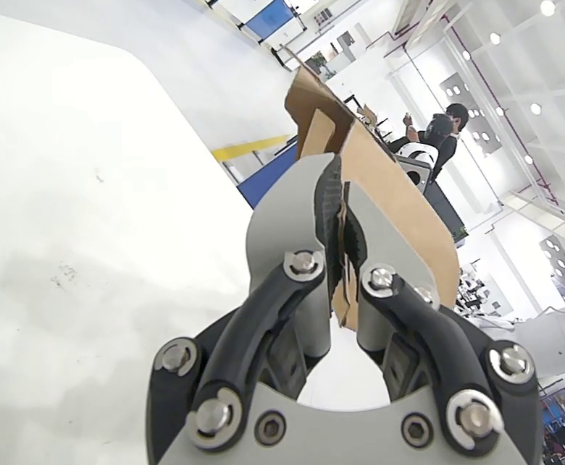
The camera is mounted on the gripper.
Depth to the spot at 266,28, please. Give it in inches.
228.4
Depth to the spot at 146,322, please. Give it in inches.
14.6
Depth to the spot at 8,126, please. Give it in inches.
14.0
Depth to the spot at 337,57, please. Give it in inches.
264.7
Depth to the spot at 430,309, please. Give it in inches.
3.1
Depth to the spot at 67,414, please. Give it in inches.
10.7
